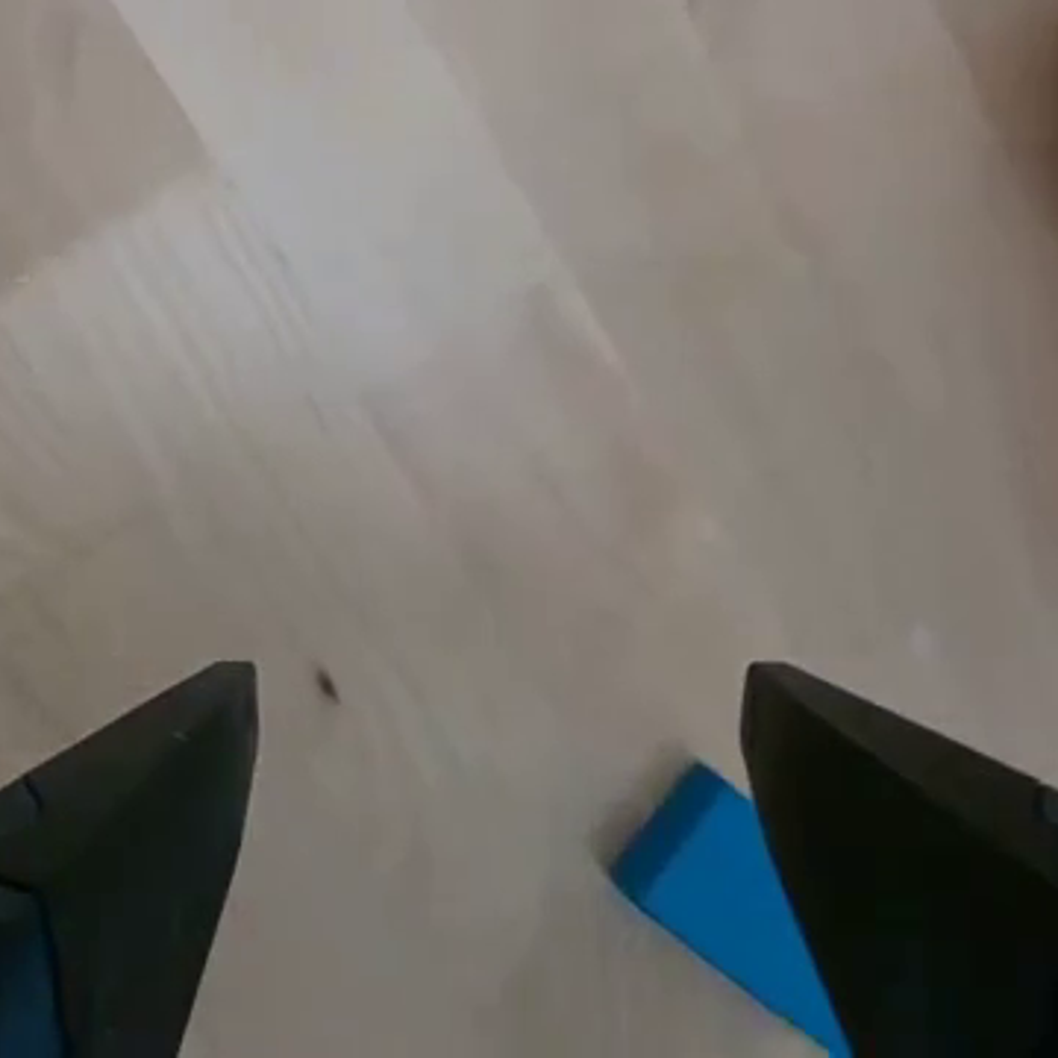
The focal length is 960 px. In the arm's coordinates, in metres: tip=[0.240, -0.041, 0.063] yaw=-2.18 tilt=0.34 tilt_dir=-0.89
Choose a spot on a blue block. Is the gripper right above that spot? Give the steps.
Blue block: pixel (695, 871)
Going straight down, the gripper lands at: (427, 616)
Offset right in the image ≈ 0.050 m
Offset up in the image ≈ -0.047 m
Image right, in the arm's axes = (cos(yaw), sin(yaw)) = (cos(-2.18), sin(-2.18)) = (-0.572, -0.820)
Image up, in the arm's axes = (-sin(yaw), cos(yaw)) = (0.820, -0.572)
Move = offset right · image right + offset up · image up = 0.050 · (-0.572, -0.820) + (-0.047) · (0.820, -0.572) = (-0.067, -0.014) m
New position = tip + move = (0.240, -0.041) + (-0.067, -0.014) = (0.173, -0.055) m
Length of the move = √((-0.067)² + (-0.014)²) = 0.068 m
Lined up (within 0.02 m)? 0.068 ≥ 0.02, so no
